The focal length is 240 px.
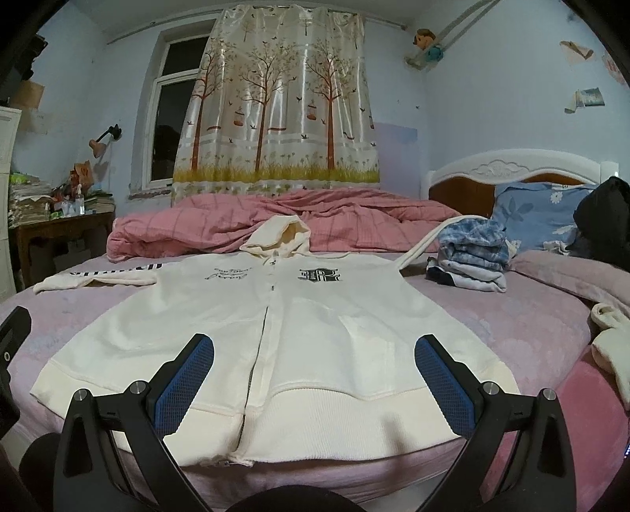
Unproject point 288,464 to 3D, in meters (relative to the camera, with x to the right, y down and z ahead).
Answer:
(-0.018, 0.136, 0.123)

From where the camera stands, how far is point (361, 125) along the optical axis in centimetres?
143.0

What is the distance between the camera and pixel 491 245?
17.03 inches

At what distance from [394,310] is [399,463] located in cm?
26.7

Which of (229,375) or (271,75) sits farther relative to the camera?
(271,75)

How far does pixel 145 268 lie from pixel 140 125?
1.528 metres

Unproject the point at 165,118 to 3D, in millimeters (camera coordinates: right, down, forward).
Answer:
(-1195, -1171, 1397)

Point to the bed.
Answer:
(531, 314)

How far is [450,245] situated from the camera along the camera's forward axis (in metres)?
0.496

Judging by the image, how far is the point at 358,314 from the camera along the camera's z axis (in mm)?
310

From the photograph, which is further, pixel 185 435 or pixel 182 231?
pixel 182 231

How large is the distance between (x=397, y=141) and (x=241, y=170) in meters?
1.140

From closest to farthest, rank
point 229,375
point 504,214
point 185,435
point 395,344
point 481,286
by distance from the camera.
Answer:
1. point 185,435
2. point 229,375
3. point 395,344
4. point 481,286
5. point 504,214

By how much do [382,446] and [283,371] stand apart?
0.331 feet

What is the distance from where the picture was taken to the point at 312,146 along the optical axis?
4.486ft

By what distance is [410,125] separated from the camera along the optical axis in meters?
1.547

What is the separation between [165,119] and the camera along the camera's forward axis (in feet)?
4.590

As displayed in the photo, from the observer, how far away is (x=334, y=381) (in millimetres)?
180
